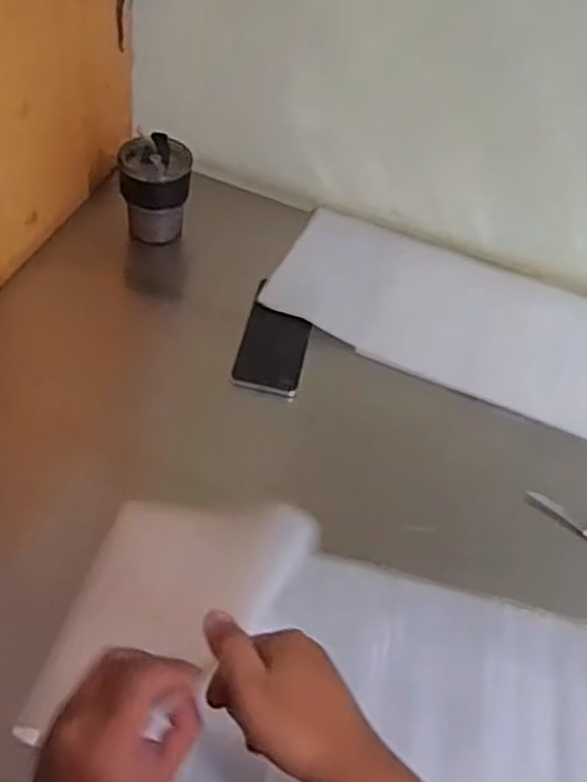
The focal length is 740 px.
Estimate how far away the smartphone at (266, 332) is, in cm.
84.2
